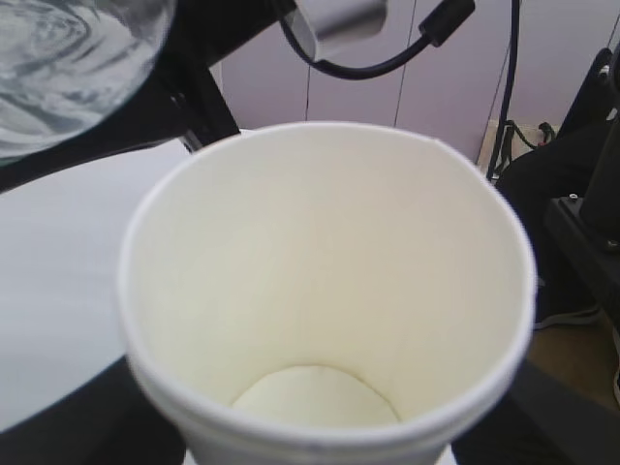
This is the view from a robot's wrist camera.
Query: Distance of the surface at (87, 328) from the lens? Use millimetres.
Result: 292 millimetres.
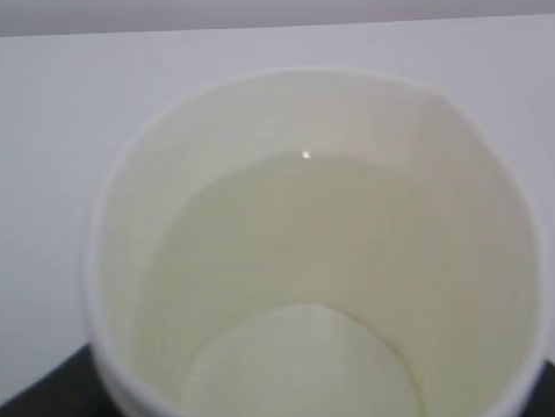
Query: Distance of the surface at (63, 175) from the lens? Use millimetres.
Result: 225 millimetres.
